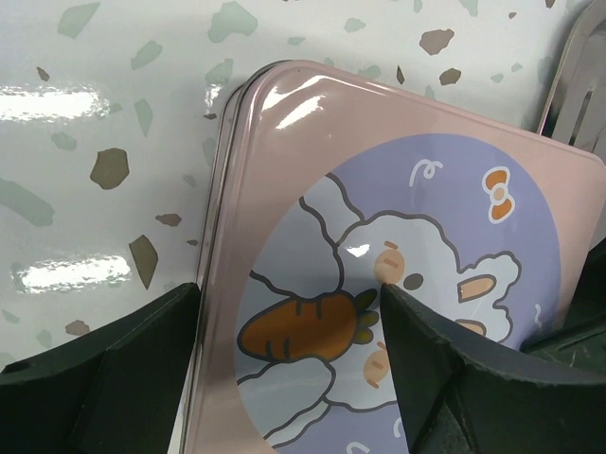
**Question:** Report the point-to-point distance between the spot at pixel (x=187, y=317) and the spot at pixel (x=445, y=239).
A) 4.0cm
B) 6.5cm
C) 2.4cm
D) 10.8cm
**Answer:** D) 10.8cm

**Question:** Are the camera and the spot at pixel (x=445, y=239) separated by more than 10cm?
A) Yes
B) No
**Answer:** A) Yes

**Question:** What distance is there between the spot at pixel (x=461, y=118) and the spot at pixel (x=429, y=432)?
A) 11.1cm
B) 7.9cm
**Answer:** A) 11.1cm

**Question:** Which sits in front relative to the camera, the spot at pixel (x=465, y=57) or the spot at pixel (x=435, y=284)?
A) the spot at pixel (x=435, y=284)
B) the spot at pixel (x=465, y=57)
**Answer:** A) the spot at pixel (x=435, y=284)

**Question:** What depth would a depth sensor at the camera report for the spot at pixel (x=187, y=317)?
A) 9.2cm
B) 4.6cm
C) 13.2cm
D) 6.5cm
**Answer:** C) 13.2cm

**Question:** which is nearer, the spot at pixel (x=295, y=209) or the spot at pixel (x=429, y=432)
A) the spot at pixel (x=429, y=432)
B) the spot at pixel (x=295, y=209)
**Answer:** A) the spot at pixel (x=429, y=432)

